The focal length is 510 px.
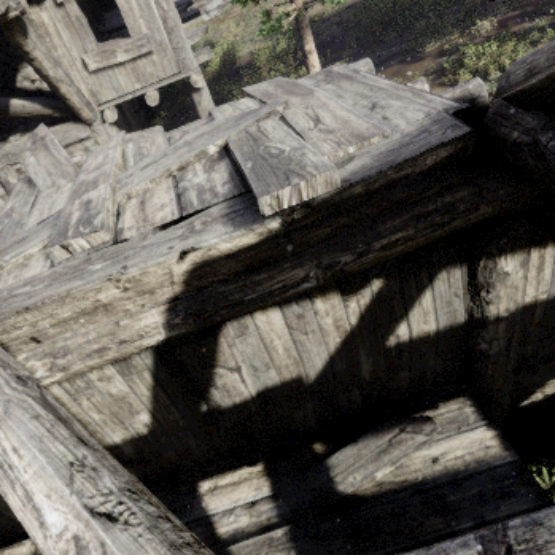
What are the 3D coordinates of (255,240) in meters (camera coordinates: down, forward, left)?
(-0.24, 3.42, 0.17)

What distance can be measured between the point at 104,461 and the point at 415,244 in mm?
2637

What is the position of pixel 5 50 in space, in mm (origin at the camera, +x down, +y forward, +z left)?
(-4426, 9331, 5296)

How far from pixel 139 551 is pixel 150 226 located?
7.74 ft

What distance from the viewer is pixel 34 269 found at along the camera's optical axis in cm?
349

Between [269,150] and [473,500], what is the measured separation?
138 inches

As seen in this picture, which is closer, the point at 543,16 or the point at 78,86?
the point at 78,86

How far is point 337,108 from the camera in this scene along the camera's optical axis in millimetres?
4374

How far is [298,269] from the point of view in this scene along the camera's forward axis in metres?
3.65

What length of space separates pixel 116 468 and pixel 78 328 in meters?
1.78

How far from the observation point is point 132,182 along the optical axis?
13.8 feet

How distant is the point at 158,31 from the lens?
399 inches

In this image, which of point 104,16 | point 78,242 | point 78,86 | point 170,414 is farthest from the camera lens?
point 104,16

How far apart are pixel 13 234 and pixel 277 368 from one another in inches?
105

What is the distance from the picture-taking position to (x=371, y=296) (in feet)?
14.0

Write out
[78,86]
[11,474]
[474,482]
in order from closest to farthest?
[11,474] → [474,482] → [78,86]

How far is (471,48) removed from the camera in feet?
36.5

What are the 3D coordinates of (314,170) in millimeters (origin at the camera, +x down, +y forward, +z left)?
(-616, 3080, -187)

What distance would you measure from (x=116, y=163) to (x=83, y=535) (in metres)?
3.88

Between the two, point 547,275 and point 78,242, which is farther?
point 547,275

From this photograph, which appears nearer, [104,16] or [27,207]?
[27,207]

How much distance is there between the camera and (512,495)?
4.73m

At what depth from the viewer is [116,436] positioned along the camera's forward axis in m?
4.52
